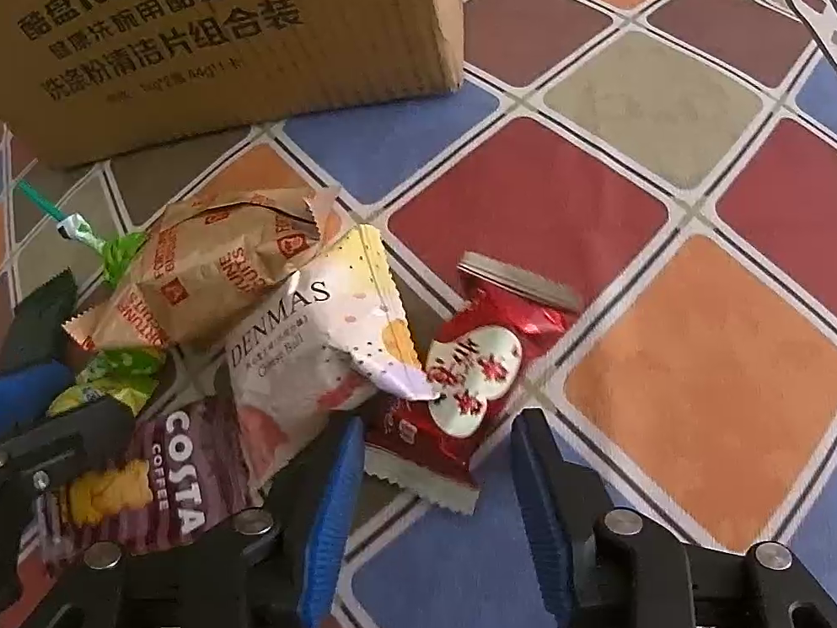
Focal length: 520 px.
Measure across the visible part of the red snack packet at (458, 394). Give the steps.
Real size ~ 6.2 cm
Endpoints: (409, 489), (525, 270)
Apparent size = sqrt((525 - 409)**2 + (489 - 270)**2) = 248 px
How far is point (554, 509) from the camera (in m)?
0.081
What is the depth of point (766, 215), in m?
0.141
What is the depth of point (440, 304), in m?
0.148
